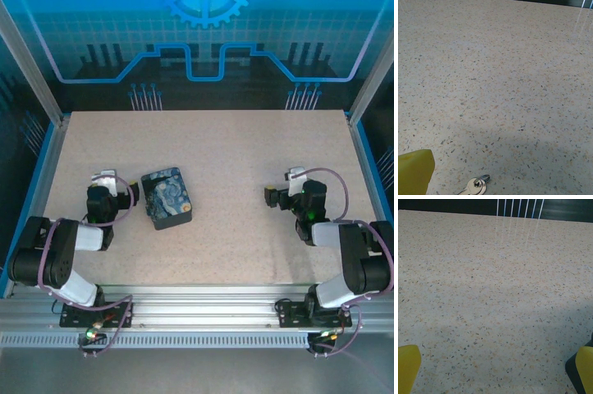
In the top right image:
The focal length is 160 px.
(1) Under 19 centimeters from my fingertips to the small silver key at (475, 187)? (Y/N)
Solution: Y.
